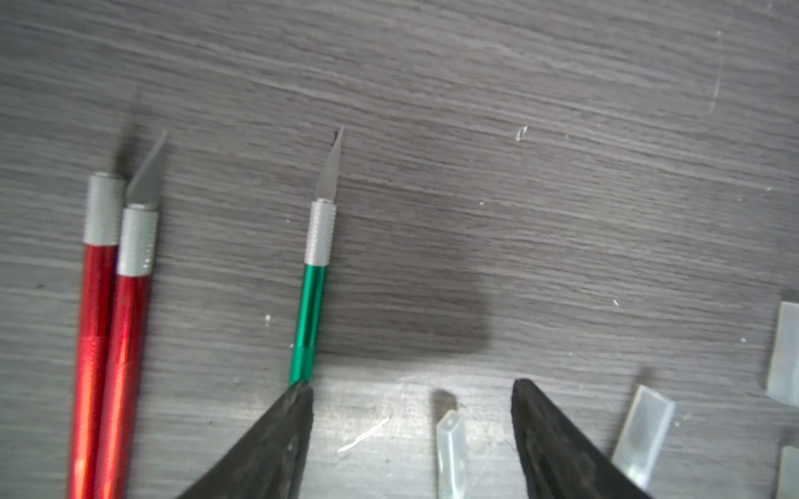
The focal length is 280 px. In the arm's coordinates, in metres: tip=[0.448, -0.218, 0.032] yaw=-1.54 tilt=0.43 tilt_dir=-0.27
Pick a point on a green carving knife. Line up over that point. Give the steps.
Green carving knife: at (309, 319)
Spot straight below the gripper: (403, 381)
Offset right in the image ≈ -0.032 m
Offset up in the image ≈ 0.025 m
Image right, in the arm's axes = (cos(yaw), sin(yaw)) = (cos(-1.54), sin(-1.54)) = (0.031, -1.000)
Image up, in the arm's axes = (-sin(yaw), cos(yaw)) = (1.000, 0.031)
Move = offset right × image right + offset up × image up = -0.032 × (0.031, -1.000) + 0.025 × (1.000, 0.031) = (0.024, 0.033) m
Goal = tip + move = (0.448, -0.218) + (0.024, 0.033) = (0.472, -0.185) m
Distance to move = √(0.024² + 0.033²) = 0.041 m
Lined up already (within 0.02 m)? 0.041 ≥ 0.02, so no
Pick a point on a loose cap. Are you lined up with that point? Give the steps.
Loose cap: at (452, 445)
Spot straight below the gripper: (403, 381)
Offset right in the image ≈ 0.017 m
Offset up in the image ≈ -0.021 m
Image right, in the arm's axes = (cos(yaw), sin(yaw)) = (cos(-1.54), sin(-1.54)) = (0.031, -1.000)
Image up, in the arm's axes = (-sin(yaw), cos(yaw)) = (1.000, 0.031)
Move = offset right × image right + offset up × image up = 0.017 × (0.031, -1.000) + (-0.021) × (1.000, 0.031) = (-0.020, -0.018) m
Goal = tip + move = (0.448, -0.218) + (-0.020, -0.018) = (0.428, -0.236) m
Distance to move = √((-0.020)² + (-0.018)²) = 0.027 m
Lined up (within 0.02 m)? 0.027 ≥ 0.02, so no
